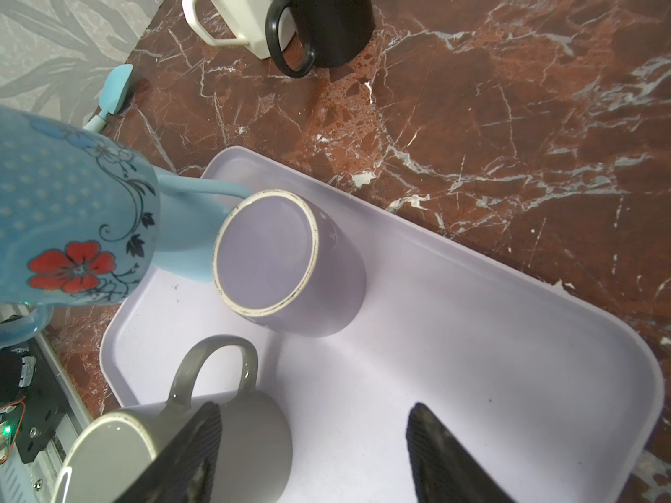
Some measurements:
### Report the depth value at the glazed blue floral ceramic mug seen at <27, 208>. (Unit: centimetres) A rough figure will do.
10cm.

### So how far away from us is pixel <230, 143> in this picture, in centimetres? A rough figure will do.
33cm.

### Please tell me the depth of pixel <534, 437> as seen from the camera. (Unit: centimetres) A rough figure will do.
17cm.

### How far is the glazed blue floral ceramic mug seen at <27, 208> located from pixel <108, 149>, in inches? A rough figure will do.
2in.

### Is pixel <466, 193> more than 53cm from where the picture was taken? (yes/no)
No.

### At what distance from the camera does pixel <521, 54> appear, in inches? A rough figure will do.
10in.

